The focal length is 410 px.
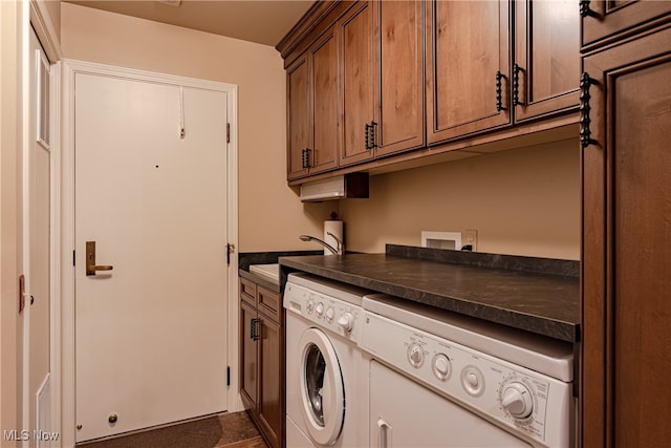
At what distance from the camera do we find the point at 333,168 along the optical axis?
7.30 ft

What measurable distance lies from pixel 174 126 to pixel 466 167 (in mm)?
1737

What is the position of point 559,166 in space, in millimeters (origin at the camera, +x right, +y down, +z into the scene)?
(806, -208, 1460)

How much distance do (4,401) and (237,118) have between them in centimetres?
189

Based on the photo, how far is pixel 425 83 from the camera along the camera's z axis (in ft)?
5.00

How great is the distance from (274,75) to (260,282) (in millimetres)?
1472

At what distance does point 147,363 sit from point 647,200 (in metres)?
2.57

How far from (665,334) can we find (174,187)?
7.99ft

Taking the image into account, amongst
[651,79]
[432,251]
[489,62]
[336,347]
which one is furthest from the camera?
[432,251]

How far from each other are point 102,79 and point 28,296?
1343mm

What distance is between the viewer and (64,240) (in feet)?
7.29

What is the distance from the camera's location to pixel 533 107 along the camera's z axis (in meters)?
1.16

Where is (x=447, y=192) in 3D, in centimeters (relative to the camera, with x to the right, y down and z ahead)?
(55, -15, 198)

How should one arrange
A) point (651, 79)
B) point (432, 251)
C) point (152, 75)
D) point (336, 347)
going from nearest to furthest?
point (651, 79), point (336, 347), point (432, 251), point (152, 75)

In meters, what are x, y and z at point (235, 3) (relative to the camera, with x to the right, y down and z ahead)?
(-0.56, -1.23, 2.26)

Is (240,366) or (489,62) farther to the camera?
(240,366)

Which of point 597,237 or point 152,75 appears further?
point 152,75

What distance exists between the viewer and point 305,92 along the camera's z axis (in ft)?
8.31

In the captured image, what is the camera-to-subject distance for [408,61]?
161 centimetres

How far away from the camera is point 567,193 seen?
4.70ft

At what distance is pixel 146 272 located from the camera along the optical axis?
7.95 feet

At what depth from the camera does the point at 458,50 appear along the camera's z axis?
138 centimetres

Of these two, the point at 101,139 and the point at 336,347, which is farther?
the point at 101,139
